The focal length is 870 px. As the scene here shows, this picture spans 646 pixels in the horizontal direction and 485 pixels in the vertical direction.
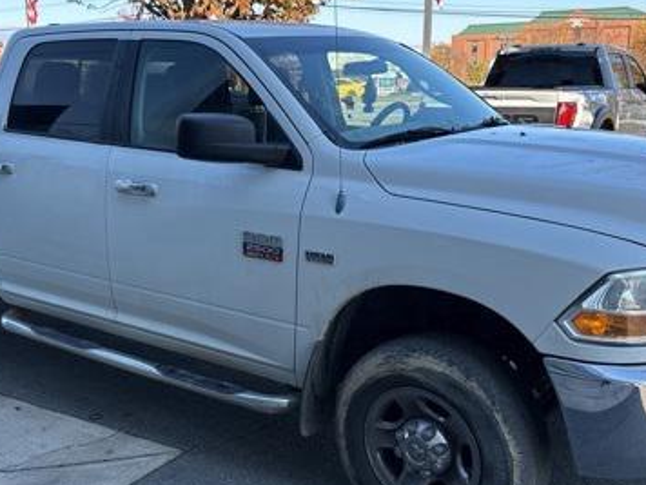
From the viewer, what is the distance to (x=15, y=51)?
182 inches

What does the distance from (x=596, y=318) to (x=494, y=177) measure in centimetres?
63

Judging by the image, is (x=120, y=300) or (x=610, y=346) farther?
(x=120, y=300)

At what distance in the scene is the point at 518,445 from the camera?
3.02 metres

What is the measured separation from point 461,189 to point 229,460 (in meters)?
1.76

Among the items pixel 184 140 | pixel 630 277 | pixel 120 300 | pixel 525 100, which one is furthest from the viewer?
pixel 525 100

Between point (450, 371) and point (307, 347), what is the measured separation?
649 millimetres

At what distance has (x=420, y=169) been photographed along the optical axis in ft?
10.6

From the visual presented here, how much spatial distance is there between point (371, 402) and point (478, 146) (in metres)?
1.09

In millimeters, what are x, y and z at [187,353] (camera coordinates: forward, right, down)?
(3969, -622, 509)

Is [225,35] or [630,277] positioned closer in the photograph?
[630,277]

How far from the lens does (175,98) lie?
13.1 ft

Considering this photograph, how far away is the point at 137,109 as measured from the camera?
406 cm

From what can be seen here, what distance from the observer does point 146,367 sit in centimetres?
397

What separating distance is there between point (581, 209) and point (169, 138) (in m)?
1.88

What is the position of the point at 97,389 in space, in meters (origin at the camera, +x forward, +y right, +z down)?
(4.85, -1.28, 0.83)

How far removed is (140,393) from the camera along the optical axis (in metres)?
4.81

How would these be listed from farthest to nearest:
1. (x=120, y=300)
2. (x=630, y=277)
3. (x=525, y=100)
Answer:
(x=525, y=100)
(x=120, y=300)
(x=630, y=277)

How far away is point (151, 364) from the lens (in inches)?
157

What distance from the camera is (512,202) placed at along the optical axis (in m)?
2.99

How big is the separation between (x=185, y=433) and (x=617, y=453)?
2207 millimetres

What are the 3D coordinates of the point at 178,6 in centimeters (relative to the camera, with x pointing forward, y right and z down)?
(1224, -202, -330)
